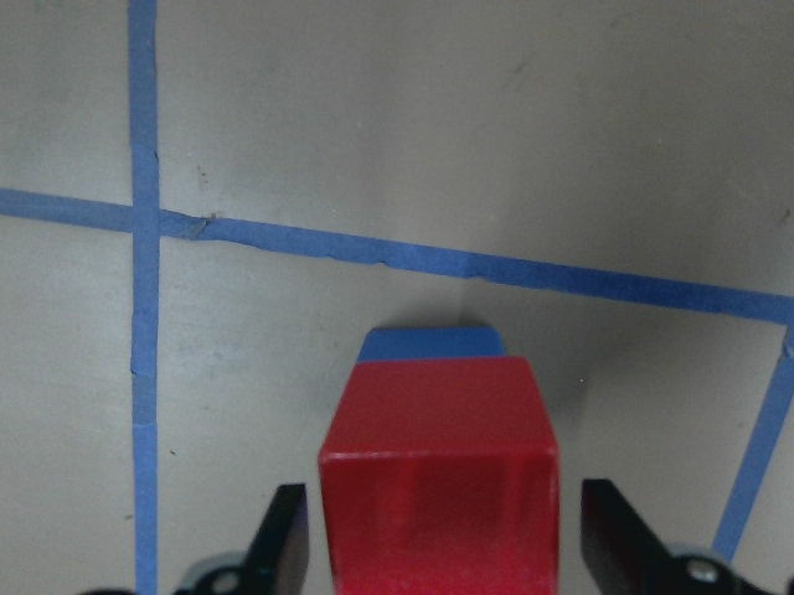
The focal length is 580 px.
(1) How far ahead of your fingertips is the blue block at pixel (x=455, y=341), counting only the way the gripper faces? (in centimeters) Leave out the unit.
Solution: 4.4
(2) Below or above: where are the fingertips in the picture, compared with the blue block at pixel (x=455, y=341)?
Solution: below
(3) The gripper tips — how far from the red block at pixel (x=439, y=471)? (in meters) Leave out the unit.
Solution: 0.047
